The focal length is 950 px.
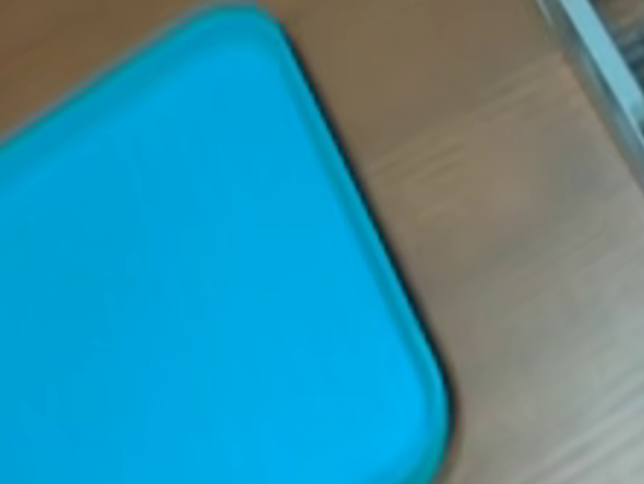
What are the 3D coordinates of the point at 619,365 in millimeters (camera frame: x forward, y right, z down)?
(414, 134, 56)

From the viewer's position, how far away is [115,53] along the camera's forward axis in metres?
0.604

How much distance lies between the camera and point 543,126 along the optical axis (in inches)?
18.15

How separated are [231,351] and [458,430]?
0.130 meters

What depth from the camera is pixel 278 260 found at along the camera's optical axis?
50.7 centimetres

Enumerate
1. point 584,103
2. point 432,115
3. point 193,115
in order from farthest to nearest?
1. point 193,115
2. point 432,115
3. point 584,103

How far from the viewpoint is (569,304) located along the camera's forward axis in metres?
0.432

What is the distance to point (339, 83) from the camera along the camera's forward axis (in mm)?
523

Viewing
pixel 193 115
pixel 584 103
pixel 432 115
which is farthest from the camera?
pixel 193 115

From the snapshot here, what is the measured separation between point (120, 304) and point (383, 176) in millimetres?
165

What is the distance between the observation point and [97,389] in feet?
1.759

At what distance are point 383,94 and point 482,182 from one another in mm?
79

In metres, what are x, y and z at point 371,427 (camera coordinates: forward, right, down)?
(0.459, 0.025, 0.088)

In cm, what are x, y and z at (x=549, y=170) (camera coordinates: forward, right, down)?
(45.4, 11.2, -3.5)

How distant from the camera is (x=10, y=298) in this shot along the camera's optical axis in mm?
582

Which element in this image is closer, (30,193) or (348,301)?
(348,301)

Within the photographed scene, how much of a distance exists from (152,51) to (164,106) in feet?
0.109

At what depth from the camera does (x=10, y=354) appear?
570mm

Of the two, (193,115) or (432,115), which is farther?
(193,115)

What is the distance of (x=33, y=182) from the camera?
1.970 ft

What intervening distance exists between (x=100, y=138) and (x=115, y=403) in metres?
0.160

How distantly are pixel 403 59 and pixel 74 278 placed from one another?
0.740ft

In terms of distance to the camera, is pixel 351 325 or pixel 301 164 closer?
pixel 351 325
